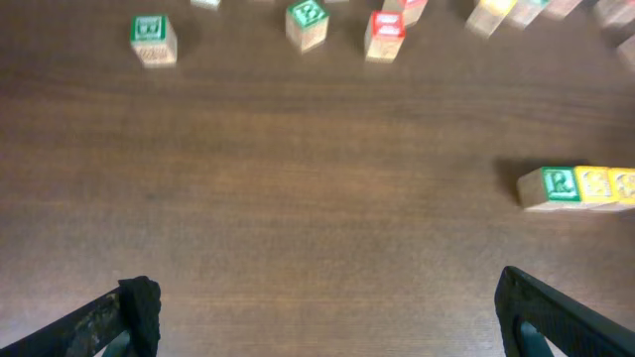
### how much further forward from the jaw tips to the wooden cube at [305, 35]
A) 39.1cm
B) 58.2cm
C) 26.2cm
C) 26.2cm

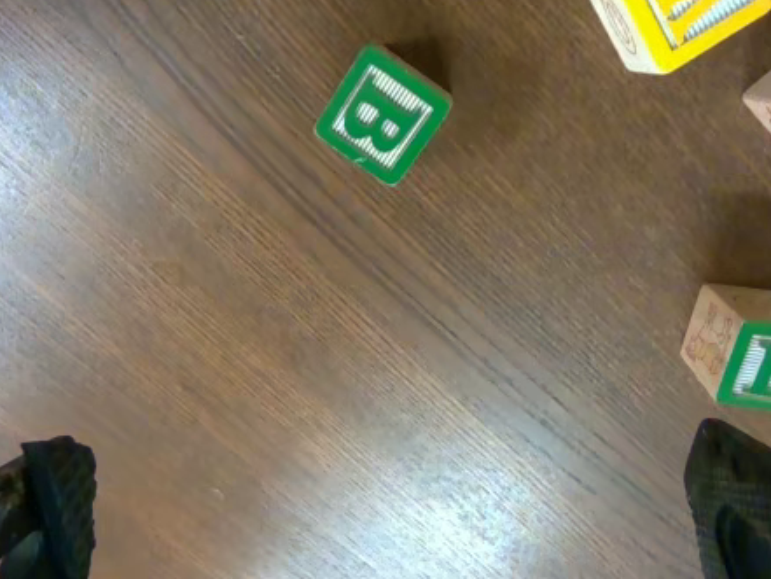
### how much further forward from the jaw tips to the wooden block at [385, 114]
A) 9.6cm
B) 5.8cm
A) 9.6cm

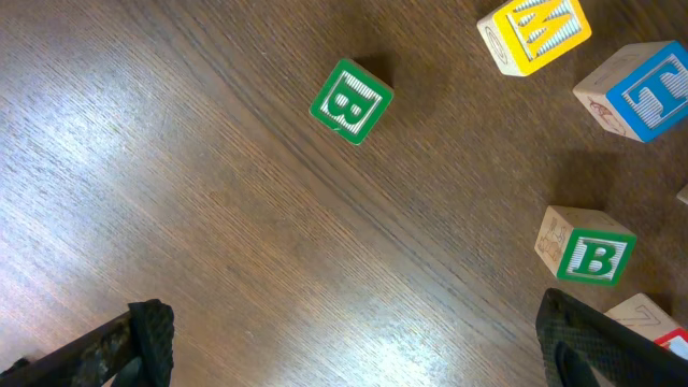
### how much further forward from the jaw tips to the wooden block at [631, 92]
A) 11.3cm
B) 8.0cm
B) 8.0cm

